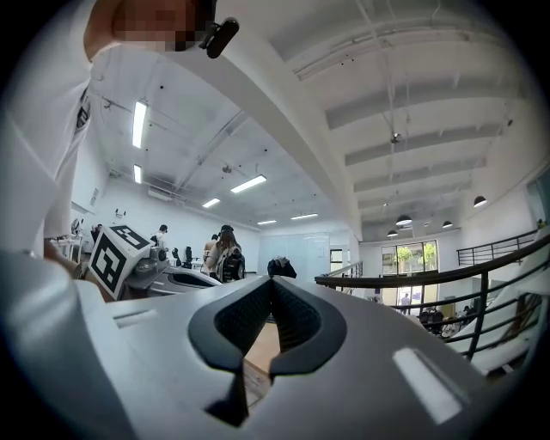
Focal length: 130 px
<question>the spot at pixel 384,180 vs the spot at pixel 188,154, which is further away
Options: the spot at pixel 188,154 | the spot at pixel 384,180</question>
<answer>the spot at pixel 384,180</answer>
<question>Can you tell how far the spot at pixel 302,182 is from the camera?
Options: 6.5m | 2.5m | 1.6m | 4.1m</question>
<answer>4.1m</answer>
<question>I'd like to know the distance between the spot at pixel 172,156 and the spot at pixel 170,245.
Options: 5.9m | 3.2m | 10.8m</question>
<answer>3.2m</answer>
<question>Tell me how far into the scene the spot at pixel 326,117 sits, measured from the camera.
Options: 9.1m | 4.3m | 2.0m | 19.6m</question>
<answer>2.0m</answer>
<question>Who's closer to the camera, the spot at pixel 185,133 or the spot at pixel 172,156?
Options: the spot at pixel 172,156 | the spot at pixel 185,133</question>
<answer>the spot at pixel 185,133</answer>
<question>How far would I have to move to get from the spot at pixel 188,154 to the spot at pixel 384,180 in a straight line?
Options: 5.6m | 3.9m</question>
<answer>5.6m</answer>
